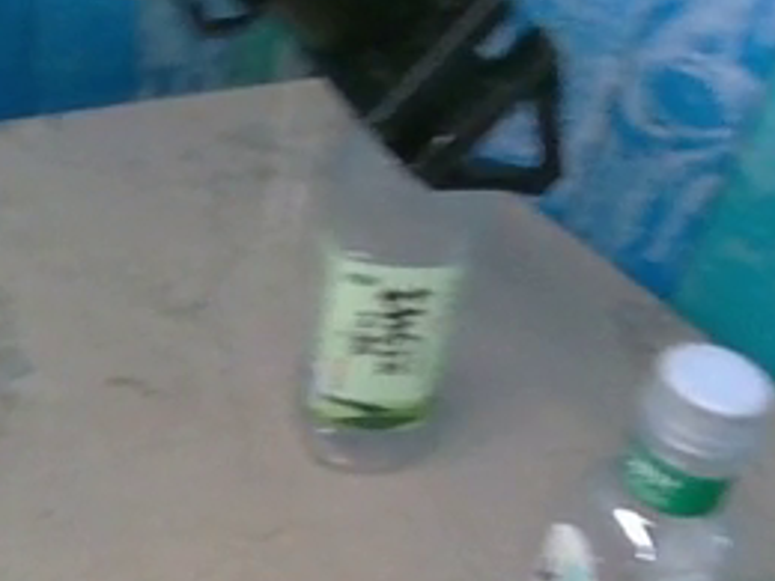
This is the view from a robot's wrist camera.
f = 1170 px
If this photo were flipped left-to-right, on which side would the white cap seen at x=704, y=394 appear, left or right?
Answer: left
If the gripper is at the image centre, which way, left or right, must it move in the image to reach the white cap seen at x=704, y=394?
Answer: right
